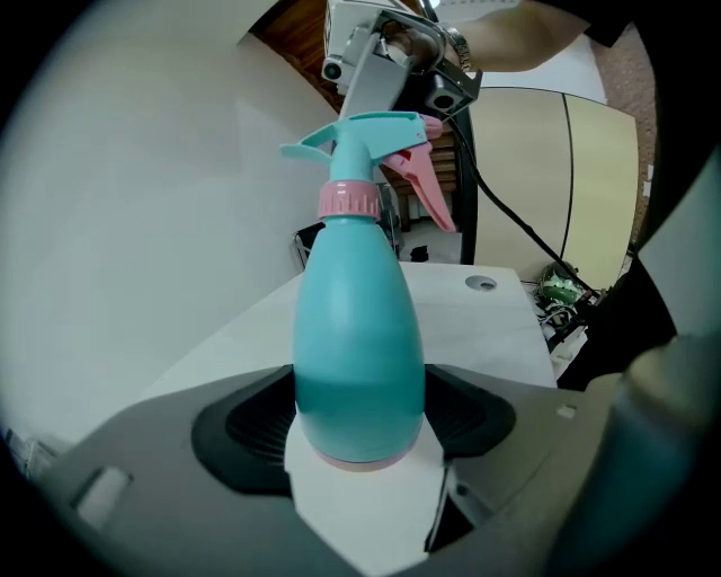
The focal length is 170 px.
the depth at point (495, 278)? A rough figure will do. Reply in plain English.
About 32 cm from the camera.
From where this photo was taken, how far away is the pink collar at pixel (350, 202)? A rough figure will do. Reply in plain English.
Roughly 6 cm.
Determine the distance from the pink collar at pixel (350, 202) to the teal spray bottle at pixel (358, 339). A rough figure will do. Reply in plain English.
approx 5 cm
